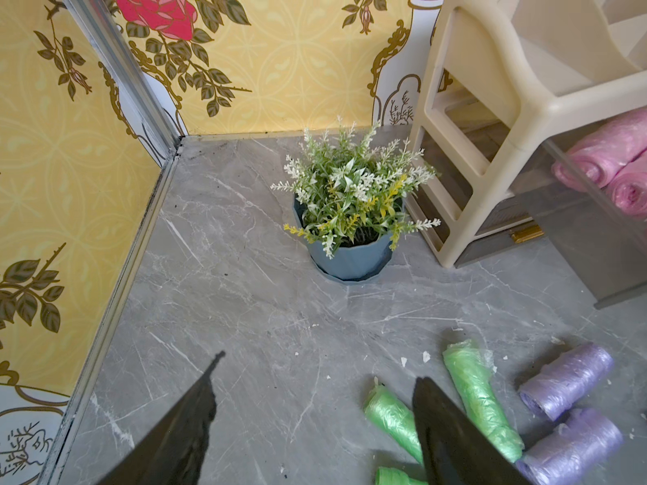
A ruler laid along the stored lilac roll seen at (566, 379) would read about 4.0 inches.
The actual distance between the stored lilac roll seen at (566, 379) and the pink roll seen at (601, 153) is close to 8.8 inches.
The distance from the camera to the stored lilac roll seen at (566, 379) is 11.7 inches.
